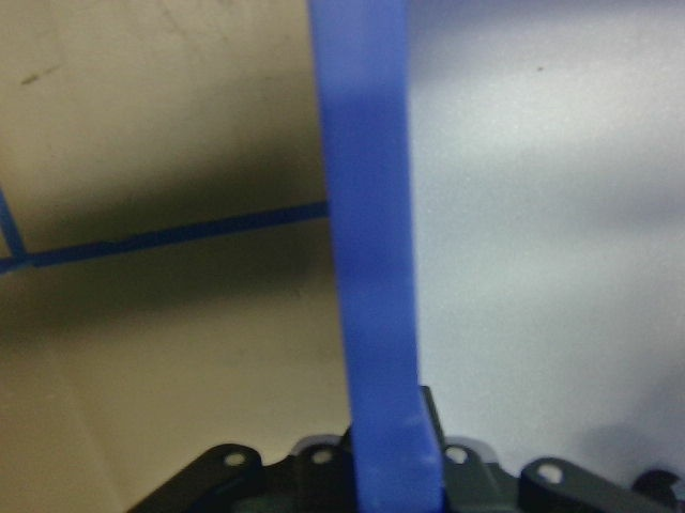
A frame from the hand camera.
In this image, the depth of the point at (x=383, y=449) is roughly 9.5 cm.
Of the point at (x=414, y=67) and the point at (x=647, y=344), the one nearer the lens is the point at (x=414, y=67).
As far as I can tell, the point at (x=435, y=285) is 30.7 cm from the camera.
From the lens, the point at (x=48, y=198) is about 29.1 cm away.
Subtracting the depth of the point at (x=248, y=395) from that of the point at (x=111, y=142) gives -5.3 cm.
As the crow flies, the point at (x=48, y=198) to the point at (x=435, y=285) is 23.7 cm.
